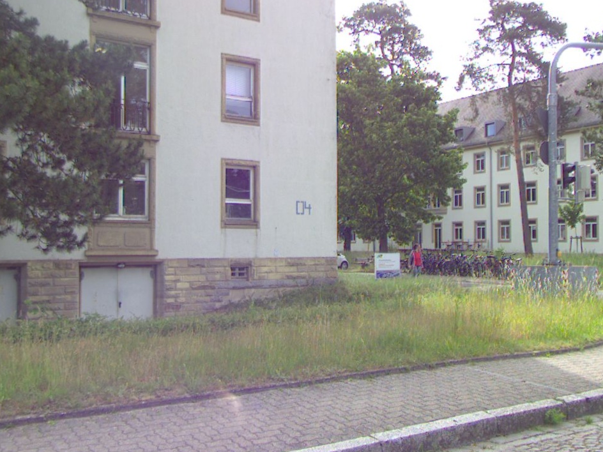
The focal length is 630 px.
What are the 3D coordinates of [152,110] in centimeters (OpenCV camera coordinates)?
(-474, -353, 1962)

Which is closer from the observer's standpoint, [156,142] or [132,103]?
[156,142]

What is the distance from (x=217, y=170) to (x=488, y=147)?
51.5 metres

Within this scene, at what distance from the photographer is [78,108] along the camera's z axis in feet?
31.5

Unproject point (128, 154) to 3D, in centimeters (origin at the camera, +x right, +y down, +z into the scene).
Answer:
(-390, -154, 1378)

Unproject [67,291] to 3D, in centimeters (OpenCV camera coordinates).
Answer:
(-688, 184, 1789)

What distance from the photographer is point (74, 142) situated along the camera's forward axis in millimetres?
10915

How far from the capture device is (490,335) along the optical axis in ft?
30.0

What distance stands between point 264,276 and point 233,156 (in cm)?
411

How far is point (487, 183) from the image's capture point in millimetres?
67110

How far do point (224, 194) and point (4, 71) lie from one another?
13460 millimetres

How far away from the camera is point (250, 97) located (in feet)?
71.7

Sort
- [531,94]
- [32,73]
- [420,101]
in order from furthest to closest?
1. [531,94]
2. [420,101]
3. [32,73]

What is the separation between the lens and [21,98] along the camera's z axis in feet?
26.1

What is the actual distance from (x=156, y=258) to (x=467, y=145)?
2172 inches

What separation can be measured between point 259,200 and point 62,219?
35.7ft

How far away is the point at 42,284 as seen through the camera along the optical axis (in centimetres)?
1748

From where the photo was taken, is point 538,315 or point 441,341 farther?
point 538,315

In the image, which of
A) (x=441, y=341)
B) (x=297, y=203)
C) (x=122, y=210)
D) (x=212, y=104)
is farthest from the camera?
(x=297, y=203)

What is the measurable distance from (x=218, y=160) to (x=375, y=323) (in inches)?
516

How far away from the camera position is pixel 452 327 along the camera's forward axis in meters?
9.01

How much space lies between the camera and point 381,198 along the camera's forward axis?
3745cm

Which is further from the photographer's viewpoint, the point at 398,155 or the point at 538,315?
the point at 398,155
